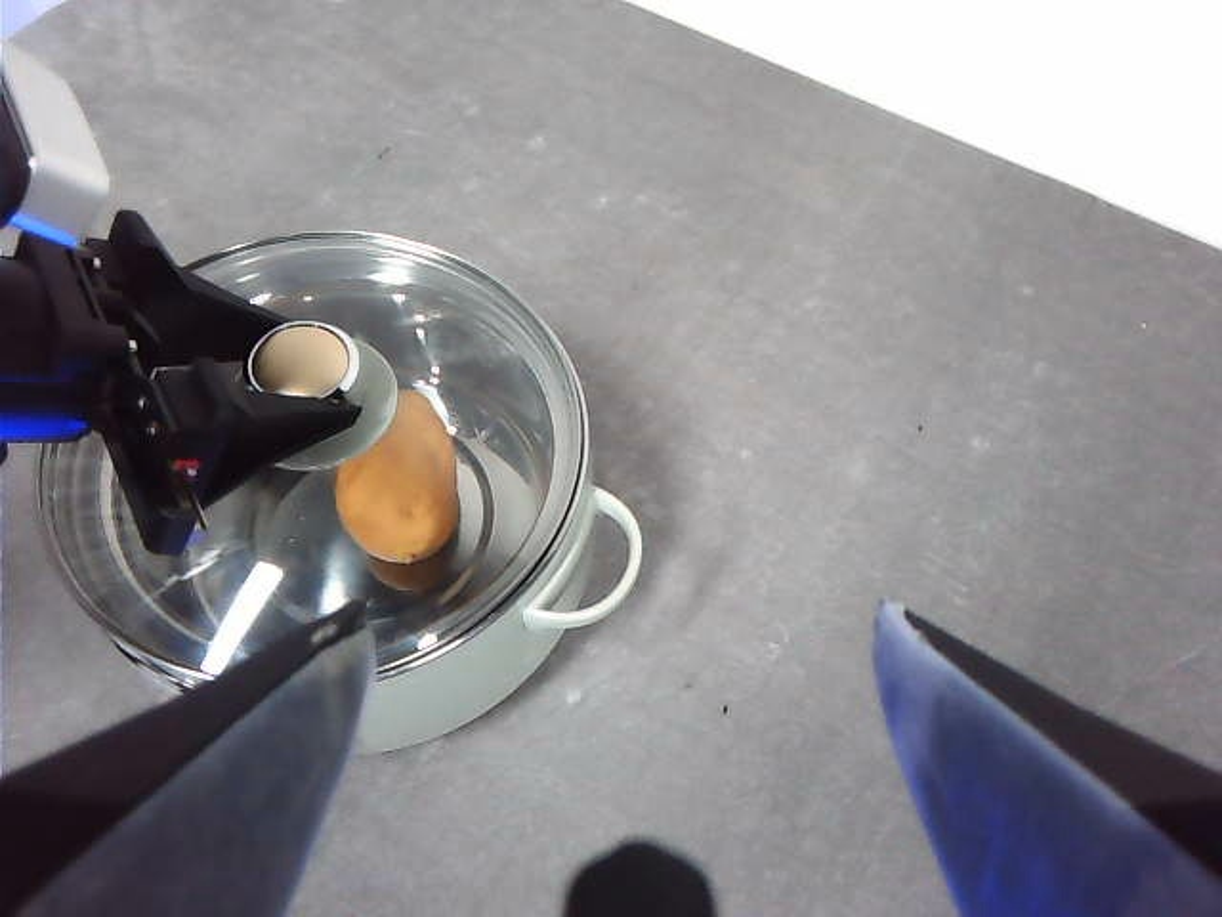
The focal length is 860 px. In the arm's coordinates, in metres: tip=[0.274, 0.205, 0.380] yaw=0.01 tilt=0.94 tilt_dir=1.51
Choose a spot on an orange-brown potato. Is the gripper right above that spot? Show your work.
Orange-brown potato: at (398, 488)
Spot straight below the gripper: (550, 890)
Offset right in the picture ≈ -0.088 m
Offset up in the picture ≈ 0.166 m
Picture right, in the arm's axes = (cos(yaw), sin(yaw)) = (cos(0.01), sin(0.01)) = (1.000, 0.010)
Picture up, in the arm's axes = (-sin(yaw), cos(yaw)) = (-0.010, 1.000)
Move = offset right · picture right + offset up · picture up = -0.088 · (1.000, 0.010) + 0.166 · (-0.010, 1.000) = (-0.090, 0.165) m
Target = tip + move = (0.274, 0.205) + (-0.090, 0.165) = (0.184, 0.370) m
Length of the move = √((-0.090)² + 0.165²) = 0.188 m
Lined up (within 0.02 m)? 0.188 ≥ 0.02, so no
